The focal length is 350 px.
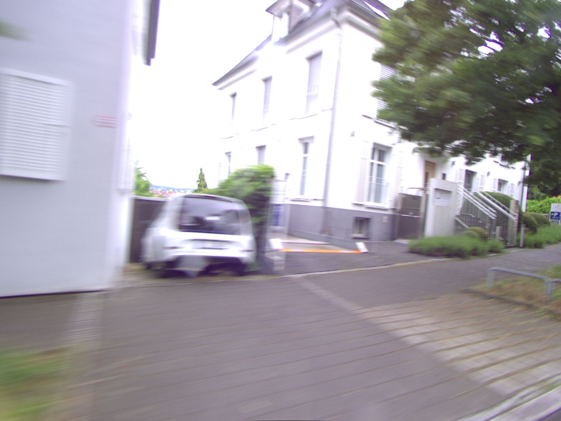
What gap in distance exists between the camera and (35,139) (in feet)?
15.0

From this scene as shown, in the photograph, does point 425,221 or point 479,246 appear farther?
point 425,221

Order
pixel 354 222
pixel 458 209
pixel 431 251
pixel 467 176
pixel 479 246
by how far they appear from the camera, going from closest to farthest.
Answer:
1. pixel 431 251
2. pixel 479 246
3. pixel 354 222
4. pixel 458 209
5. pixel 467 176

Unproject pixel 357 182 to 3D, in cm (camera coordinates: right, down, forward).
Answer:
(273, -94, 1212)

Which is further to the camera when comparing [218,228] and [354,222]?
[354,222]

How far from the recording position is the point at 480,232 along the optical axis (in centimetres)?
1094

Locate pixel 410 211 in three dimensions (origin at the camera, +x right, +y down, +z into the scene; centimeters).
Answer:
(518, 5, 1357)

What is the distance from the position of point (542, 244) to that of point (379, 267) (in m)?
9.48

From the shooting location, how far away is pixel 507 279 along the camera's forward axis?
6302mm

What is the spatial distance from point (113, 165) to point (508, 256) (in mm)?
10446

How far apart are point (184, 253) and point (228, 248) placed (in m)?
0.73

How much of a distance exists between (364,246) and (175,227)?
18.4 feet

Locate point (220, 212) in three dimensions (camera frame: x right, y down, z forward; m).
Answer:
(-1.06, 0.03, 6.11)

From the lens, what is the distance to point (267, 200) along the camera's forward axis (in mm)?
7472

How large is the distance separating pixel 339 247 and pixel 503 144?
5036mm

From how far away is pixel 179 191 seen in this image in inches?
240

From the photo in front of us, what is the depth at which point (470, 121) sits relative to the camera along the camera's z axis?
545 cm

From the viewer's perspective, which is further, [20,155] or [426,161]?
[426,161]

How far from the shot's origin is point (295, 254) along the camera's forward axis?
296 inches

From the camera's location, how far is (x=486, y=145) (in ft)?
28.3

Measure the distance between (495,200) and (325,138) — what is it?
24.6 feet

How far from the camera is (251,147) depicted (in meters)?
16.1

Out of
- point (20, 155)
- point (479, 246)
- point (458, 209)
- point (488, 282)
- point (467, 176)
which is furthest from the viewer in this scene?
point (467, 176)
